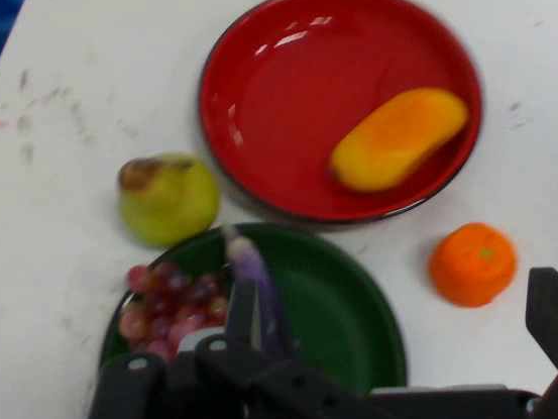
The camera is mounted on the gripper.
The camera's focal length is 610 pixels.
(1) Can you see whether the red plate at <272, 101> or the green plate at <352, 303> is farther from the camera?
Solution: The red plate, I'd say.
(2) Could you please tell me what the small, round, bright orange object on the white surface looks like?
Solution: An orange or mandarin
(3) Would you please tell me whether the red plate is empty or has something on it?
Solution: It has something on it
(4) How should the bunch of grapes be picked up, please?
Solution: Please grip the bunch gently so that the grapes aren't squashed or pulled off.
